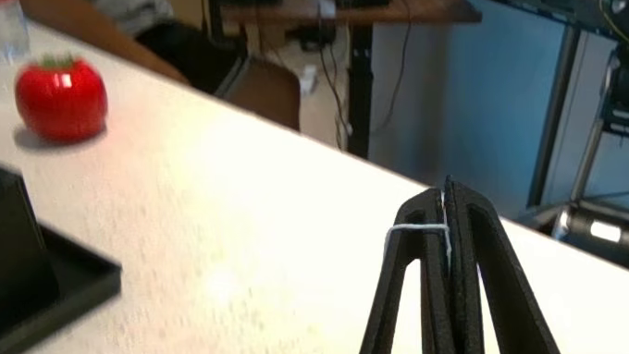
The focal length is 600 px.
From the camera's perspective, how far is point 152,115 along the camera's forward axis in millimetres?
642

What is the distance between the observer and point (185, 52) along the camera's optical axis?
4.663 feet

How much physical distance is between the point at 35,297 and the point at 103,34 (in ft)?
2.864

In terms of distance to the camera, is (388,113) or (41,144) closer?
(41,144)

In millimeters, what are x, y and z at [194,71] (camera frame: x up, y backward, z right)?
(234, -1430, -262)

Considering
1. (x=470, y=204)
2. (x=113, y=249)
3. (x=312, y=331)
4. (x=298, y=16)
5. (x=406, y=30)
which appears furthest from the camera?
(x=406, y=30)

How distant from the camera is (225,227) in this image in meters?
0.462

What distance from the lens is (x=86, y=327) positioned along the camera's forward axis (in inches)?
14.80

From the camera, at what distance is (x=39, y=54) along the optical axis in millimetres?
804

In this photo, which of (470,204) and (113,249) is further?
(113,249)

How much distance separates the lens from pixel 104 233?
46.4cm

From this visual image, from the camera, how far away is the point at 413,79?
1.758m

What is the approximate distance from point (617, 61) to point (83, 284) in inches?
40.60

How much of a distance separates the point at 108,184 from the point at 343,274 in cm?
23.0

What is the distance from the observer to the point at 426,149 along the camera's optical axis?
1.809m

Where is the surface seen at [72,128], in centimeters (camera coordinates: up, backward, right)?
(4.1, -57.9, -21.4)

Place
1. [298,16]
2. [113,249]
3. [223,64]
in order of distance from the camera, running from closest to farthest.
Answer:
1. [113,249]
2. [298,16]
3. [223,64]

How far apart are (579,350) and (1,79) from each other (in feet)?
2.238

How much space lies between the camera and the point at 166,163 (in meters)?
0.555

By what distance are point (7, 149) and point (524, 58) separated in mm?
1239

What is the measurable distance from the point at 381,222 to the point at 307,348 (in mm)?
142

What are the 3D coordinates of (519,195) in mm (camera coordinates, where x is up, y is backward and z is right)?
(-52, -1627, 580)
